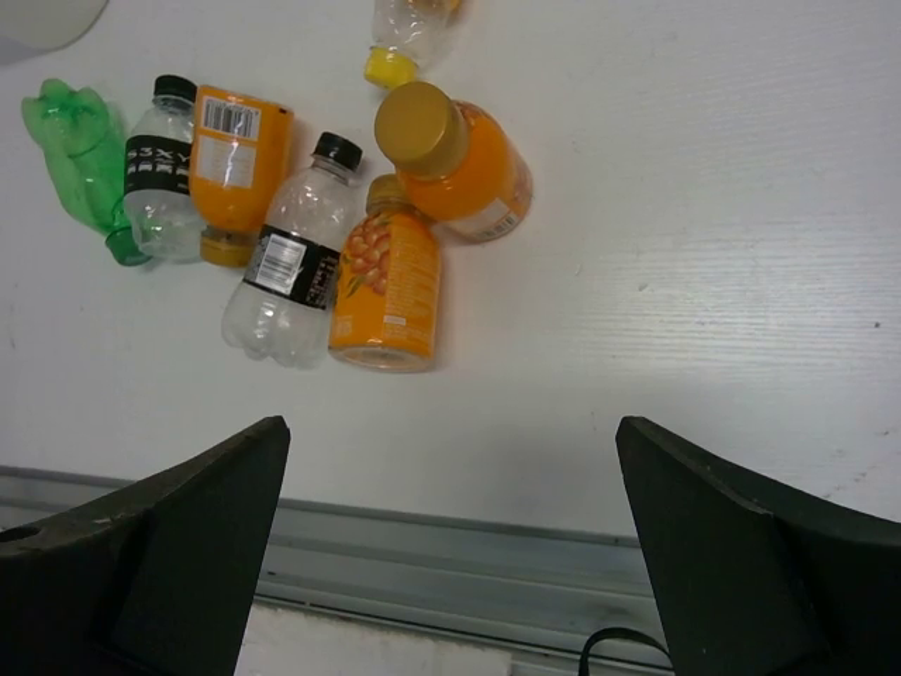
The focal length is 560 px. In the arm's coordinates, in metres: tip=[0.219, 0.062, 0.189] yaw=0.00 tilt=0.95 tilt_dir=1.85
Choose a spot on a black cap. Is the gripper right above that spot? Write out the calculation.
Black cap: at (332, 147)
Spot straight below the gripper: (572, 397)
Offset right in the picture ≈ -0.143 m
Offset up in the picture ≈ 0.161 m
Picture right, in the arm's axes = (cos(yaw), sin(yaw)) = (cos(0.00), sin(0.00)) = (1.000, 0.000)
Picture up, in the arm's axes = (-sin(yaw), cos(yaw)) = (0.000, 1.000)
Move = offset right × picture right + offset up × picture up = -0.143 × (1.000, 0.000) + 0.161 × (0.000, 1.000) = (-0.143, 0.161) m
Target = tip + move = (0.219, 0.062) + (-0.143, 0.161) = (0.076, 0.223) m
Length of the move = √((-0.143)² + 0.161²) = 0.215 m
Lined up (within 0.02 m)? 0.215 ≥ 0.02, so no
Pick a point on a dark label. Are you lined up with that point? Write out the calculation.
Dark label: at (292, 266)
Spot straight below the gripper: (572, 397)
Offset right in the picture ≈ -0.164 m
Offset up in the picture ≈ 0.082 m
Picture right, in the arm's axes = (cos(yaw), sin(yaw)) = (cos(0.00), sin(0.00)) = (1.000, 0.000)
Picture up, in the arm's axes = (-sin(yaw), cos(yaw)) = (0.000, 1.000)
Move = offset right × picture right + offset up × picture up = -0.164 × (1.000, 0.000) + 0.082 × (0.000, 1.000) = (-0.164, 0.082) m
Target = tip + move = (0.219, 0.062) + (-0.164, 0.082) = (0.055, 0.144) m
Length of the move = √((-0.164)² + 0.082²) = 0.183 m
Lined up (within 0.02 m)? 0.183 ≥ 0.02, so no
